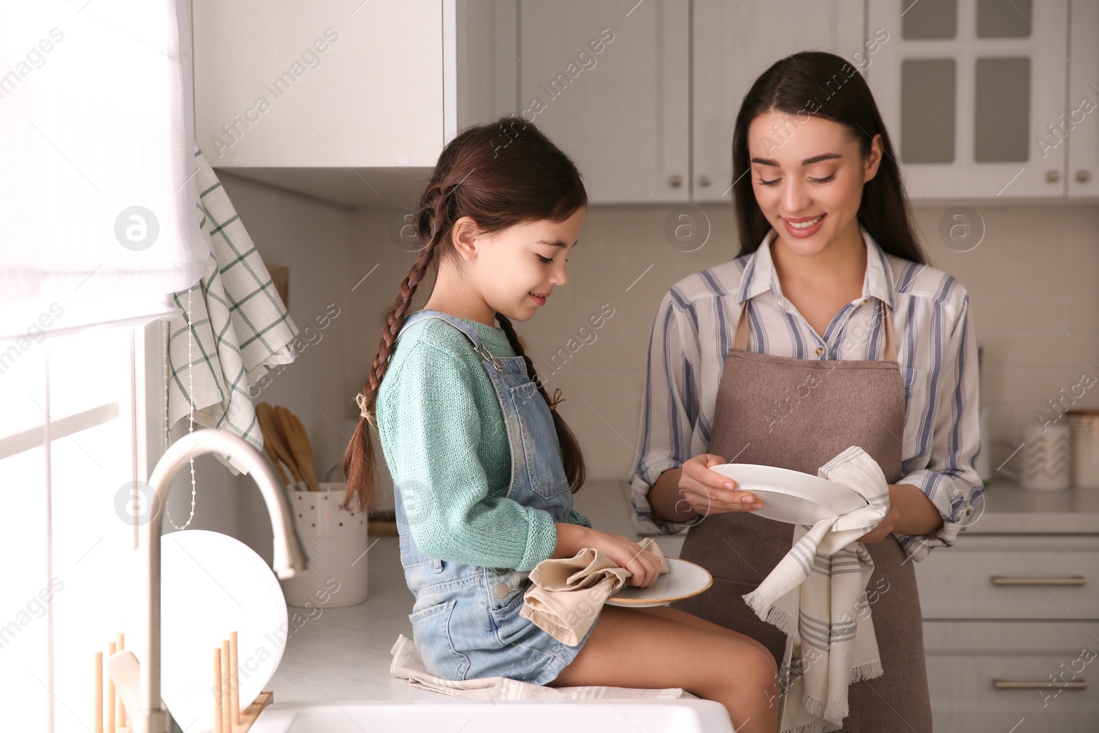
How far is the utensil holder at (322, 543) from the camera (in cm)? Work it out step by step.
Opposite edges: (323, 482), (323, 607)
Physical span ~ 18.9 cm
Apparent span = 607 - 482 = 125 px
Focal length ~ 900 px
Distance = focal length * physical span / apparent span = 900 * 18.9 / 125 = 136.1 cm
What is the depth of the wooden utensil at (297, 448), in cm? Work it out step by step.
Opposite edges: (280, 406), (319, 491)
Physical span ~ 15.1 cm
Apparent span = sqrt((319 - 280)**2 + (491 - 406)**2) = 94 px
Distance = focal length * physical span / apparent span = 900 * 15.1 / 94 = 144.6 cm
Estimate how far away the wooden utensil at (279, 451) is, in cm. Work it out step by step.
Opposite edges: (261, 402), (298, 489)
Physical span ~ 15.1 cm
Apparent span = sqrt((298 - 261)**2 + (489 - 402)**2) = 95 px
Distance = focal length * physical span / apparent span = 900 * 15.1 / 95 = 143.1 cm
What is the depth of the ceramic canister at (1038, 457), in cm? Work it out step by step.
Opposite edges: (996, 468), (1070, 468)
Physical span ~ 18.4 cm
Apparent span = 1070 - 996 = 74 px
Distance = focal length * physical span / apparent span = 900 * 18.4 / 74 = 223.8 cm
